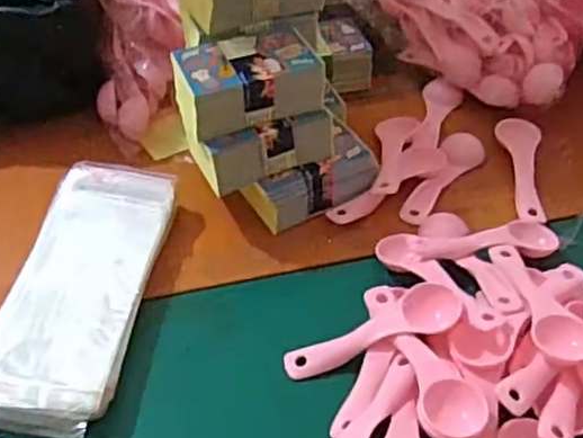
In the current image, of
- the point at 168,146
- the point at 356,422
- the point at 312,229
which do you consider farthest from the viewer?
the point at 168,146

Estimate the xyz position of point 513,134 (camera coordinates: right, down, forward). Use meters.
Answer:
(0.184, -0.070, 0.606)

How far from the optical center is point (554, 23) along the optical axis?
651 mm

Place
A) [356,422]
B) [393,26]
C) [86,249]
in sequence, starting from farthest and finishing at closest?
[393,26] > [86,249] > [356,422]

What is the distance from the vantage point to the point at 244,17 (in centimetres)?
51.9

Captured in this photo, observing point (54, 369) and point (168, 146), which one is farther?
point (168, 146)

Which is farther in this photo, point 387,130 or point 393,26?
point 393,26

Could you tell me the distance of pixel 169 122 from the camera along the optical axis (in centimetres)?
59.6

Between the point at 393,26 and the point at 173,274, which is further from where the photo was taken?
the point at 393,26

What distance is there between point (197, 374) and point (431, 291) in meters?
0.153

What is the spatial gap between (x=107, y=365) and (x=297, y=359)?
114mm

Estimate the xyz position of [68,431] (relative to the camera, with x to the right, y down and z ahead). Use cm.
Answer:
(-12.3, 11.7, 40.8)

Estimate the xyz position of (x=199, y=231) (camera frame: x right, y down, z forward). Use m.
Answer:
(-0.067, 0.009, 0.534)

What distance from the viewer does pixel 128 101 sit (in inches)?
23.63

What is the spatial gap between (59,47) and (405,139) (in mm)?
290

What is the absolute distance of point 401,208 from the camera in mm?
548

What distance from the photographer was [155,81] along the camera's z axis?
593mm

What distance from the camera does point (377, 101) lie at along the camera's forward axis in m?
0.655

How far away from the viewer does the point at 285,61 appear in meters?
0.489

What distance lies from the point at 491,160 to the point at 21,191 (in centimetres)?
37.0

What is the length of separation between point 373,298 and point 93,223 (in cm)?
19.5

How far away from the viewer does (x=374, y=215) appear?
0.543 meters

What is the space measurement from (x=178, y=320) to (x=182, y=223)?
9.2 cm
